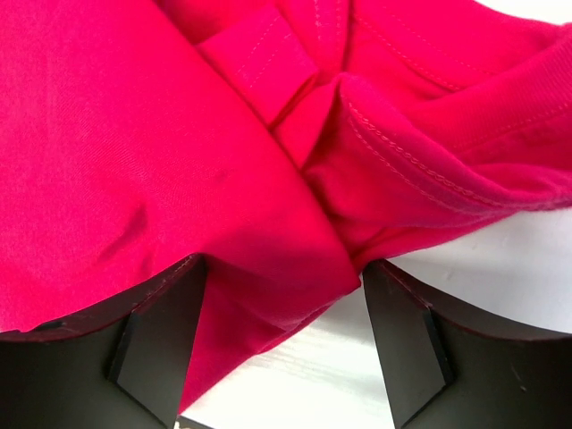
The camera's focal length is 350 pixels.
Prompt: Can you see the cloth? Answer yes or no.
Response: Yes

